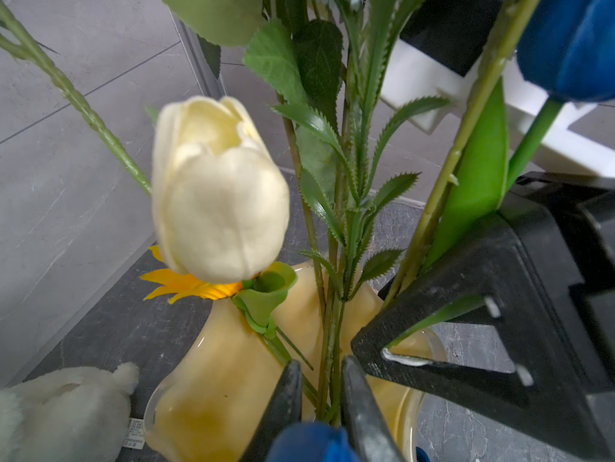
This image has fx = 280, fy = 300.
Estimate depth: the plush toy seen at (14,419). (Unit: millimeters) Around 218 mm.
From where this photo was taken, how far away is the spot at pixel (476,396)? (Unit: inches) Around 3.7 in.
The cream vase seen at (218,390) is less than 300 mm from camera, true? Yes.
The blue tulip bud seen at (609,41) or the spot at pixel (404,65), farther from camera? The spot at pixel (404,65).
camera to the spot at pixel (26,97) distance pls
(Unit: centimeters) Around 35.8 cm.
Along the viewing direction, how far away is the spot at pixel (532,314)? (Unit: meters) Around 0.073 m.
